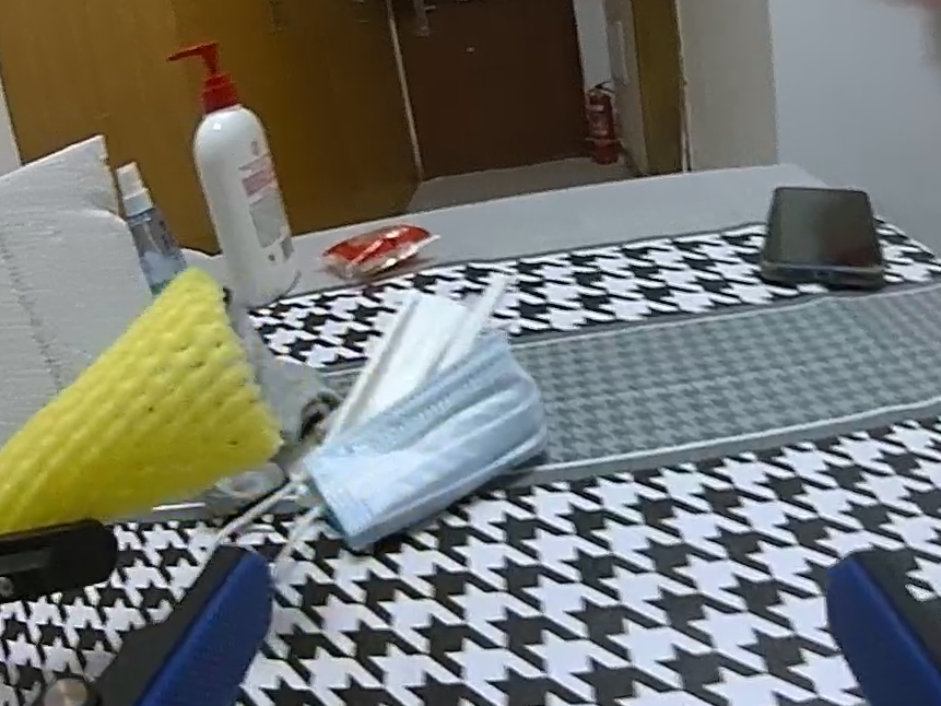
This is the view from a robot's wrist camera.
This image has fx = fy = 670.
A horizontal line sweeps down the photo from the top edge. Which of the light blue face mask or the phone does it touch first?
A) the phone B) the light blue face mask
A) the phone
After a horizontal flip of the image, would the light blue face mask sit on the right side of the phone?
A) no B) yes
B) yes
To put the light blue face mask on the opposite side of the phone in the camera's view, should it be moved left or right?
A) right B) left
A) right
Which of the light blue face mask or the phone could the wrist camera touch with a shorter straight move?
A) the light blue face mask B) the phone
A) the light blue face mask
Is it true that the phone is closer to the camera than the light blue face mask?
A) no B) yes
A) no
